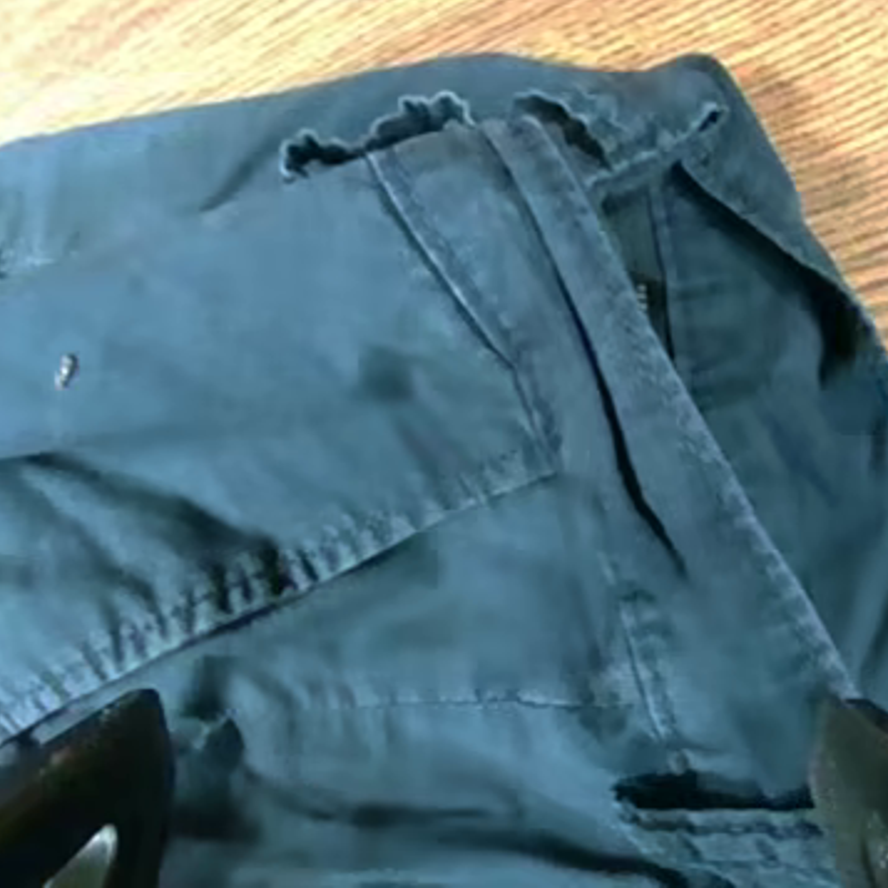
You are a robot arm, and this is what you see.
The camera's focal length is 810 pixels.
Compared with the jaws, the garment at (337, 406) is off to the left.
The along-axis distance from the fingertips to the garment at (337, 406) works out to 5 cm.
